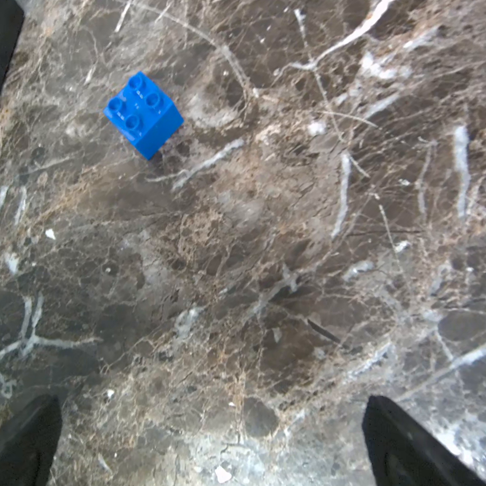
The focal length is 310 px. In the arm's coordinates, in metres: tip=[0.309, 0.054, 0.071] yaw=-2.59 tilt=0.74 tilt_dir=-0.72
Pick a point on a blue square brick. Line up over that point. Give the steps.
Blue square brick: pixel (142, 111)
Going straight down, the gripper lands at: (245, 368)
Gap right in the image ≈ -0.052 m
Gap up in the image ≈ 0.129 m
Image right, in the arm's axes = (cos(yaw), sin(yaw)) = (cos(-2.59), sin(-2.59)) = (-0.852, -0.524)
Image up, in the arm's axes = (-sin(yaw), cos(yaw)) = (0.524, -0.852)
Move = gap right · image right + gap up · image up = -0.052 · (-0.852, -0.524) + 0.129 · (0.524, -0.852) = (0.112, -0.083) m
Goal = tip + move = (0.309, 0.054) + (0.112, -0.083) = (0.421, -0.029) m
Distance to move = √(0.112² + (-0.083)²) = 0.139 m
Already lined up (within 0.02 m)? 0.139 ≥ 0.02, so no
